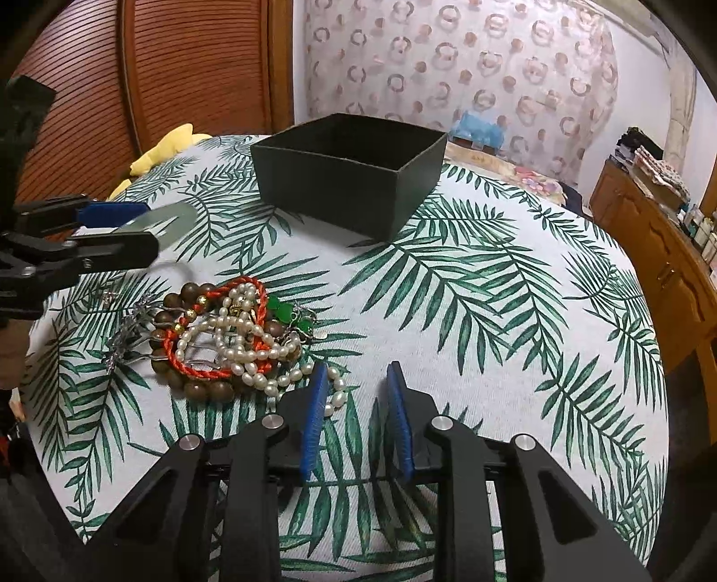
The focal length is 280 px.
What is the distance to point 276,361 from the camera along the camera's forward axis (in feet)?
0.420

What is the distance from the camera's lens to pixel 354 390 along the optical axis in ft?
0.415

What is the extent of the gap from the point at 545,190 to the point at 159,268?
1372 millimetres

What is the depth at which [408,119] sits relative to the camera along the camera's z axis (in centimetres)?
171.0

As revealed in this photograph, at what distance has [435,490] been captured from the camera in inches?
3.77

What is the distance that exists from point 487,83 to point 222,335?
2.119 m

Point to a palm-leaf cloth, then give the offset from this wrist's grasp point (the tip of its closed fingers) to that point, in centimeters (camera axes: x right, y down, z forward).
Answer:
(493, 314), offset (8.3, -2.9, 2.7)

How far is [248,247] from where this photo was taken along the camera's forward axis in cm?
19.1

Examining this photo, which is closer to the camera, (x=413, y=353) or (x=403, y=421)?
(x=403, y=421)

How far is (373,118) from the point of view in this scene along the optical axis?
24.0 centimetres

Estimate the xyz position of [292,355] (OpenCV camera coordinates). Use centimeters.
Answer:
(-3.1, 2.6, 12.9)

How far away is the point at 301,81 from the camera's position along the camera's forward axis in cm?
172.3

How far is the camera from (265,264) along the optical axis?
179 mm

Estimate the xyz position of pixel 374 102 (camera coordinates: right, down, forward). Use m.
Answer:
(0.136, -1.523, 1.698)

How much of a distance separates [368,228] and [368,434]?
136 millimetres

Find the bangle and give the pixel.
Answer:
(173,222)

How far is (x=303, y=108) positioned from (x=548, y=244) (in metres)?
2.445

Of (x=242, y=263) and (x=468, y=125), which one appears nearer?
(x=242, y=263)

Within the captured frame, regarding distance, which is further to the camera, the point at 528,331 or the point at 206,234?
the point at 206,234
